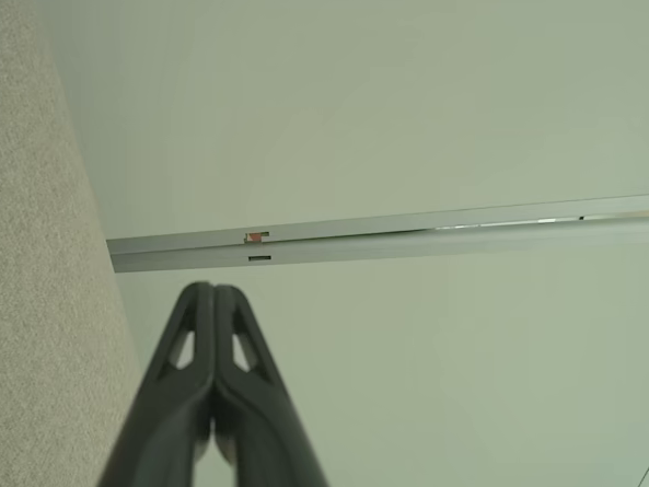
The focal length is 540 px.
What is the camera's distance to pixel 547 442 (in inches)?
41.36

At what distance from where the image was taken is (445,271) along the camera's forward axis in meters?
0.830

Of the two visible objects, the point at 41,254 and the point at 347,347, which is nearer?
the point at 41,254

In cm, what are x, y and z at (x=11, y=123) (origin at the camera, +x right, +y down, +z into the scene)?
(-16.1, -6.4, 25.6)

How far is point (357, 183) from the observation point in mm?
734

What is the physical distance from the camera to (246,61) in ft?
2.083

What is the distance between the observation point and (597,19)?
67.6cm

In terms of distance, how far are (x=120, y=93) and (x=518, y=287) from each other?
2.021ft

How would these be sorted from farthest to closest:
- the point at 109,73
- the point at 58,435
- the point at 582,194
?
the point at 582,194 > the point at 109,73 > the point at 58,435

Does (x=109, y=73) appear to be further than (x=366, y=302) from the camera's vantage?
No

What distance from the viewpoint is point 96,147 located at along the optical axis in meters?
0.668

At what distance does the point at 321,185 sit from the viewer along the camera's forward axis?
0.732 metres

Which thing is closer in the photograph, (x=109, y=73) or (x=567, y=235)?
(x=109, y=73)

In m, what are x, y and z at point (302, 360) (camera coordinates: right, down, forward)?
(-0.036, 0.194, 0.897)

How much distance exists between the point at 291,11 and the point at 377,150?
19.5 cm

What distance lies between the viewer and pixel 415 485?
109.0 cm

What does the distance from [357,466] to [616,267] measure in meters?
0.548

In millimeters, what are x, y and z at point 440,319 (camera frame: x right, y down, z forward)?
(169, 116, 872)

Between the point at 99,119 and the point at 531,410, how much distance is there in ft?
2.775

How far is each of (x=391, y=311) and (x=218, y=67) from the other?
442 mm

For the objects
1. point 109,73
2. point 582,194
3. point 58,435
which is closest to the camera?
point 58,435

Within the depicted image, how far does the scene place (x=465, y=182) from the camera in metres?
0.746

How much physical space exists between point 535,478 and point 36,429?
3.535 feet
